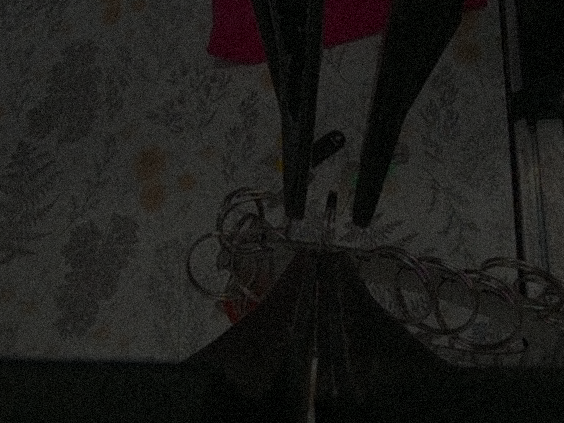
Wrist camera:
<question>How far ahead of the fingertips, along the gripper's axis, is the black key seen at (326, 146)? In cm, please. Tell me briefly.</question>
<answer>30.1 cm or so.</answer>
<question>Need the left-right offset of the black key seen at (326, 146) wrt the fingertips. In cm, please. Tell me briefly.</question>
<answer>0.2 cm right, approximately.</answer>
